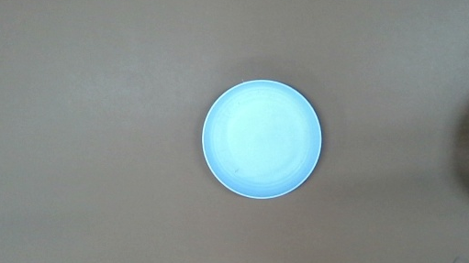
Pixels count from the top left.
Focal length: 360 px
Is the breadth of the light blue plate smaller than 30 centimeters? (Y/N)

Y

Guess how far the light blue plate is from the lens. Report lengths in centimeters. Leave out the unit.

61.2

